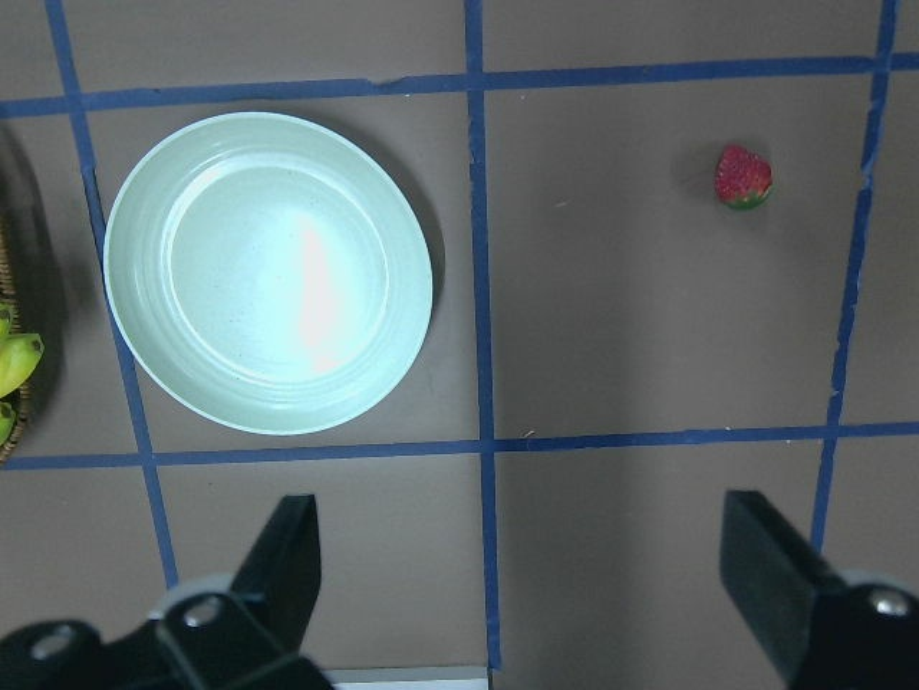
Which way, right or left, is the correct direction to pan the camera to centre the plate near (266, 262)?
left
If the strawberry near (744, 173) rested centered on top of the plate near (266, 262), would it hide the plate near (266, 262) from a camera looking straight down?
no
Centered and lined up on top of the strawberry near (744, 173), would the plate near (266, 262) extend past both ends of it?
yes
